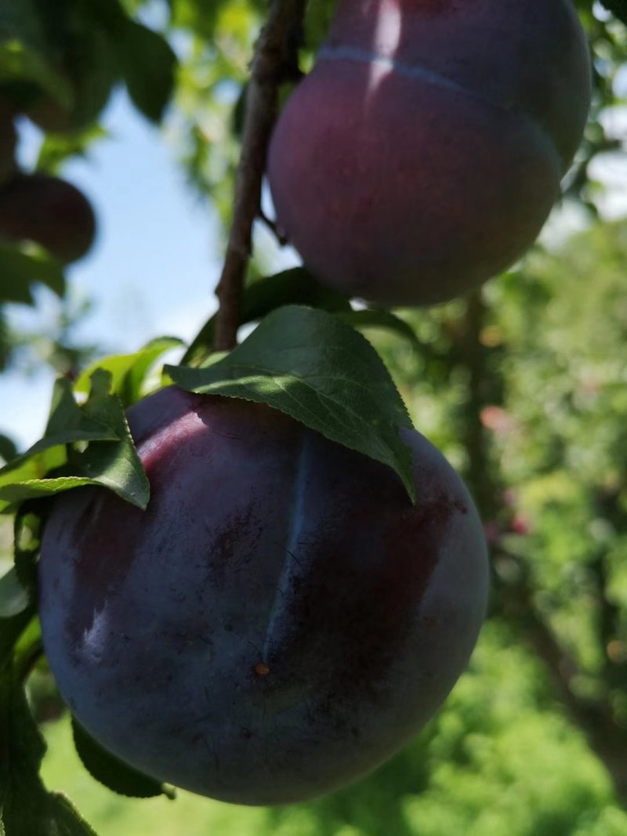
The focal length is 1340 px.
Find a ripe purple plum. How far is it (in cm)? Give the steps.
Pixel: (260, 601)
Edge pixels: (42, 614), (484, 591)
Size in pixels = √((484 − 42)² + (614 − 591)²) = 443 px
Real size ≈ 5.4 cm
Distance from the camera = focal length × real size ÷ size in pixels = 1340 × 5.4 ÷ 443 = 16.3 cm
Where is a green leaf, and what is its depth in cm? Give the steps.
Pixel: (315, 382)
Edge pixels: (166, 367), (411, 425)
Size in pixels = √((411 − 166)² + (425 − 367)²) = 252 px
Real size ≈ 3.2 cm
Distance from the camera = focal length × real size ÷ size in pixels = 1340 × 3.2 ÷ 252 = 17.0 cm
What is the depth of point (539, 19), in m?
0.19
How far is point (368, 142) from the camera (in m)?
0.19
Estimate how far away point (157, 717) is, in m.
0.16
